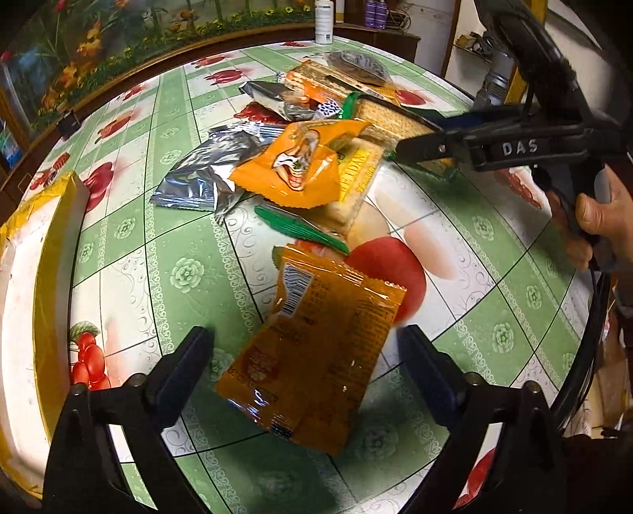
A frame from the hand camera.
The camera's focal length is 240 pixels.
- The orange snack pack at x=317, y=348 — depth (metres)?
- It's 0.099 m away.
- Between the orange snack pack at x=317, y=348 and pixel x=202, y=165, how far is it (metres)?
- I get 0.135 m.
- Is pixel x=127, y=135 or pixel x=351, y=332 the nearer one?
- Pixel x=351, y=332 is closer.
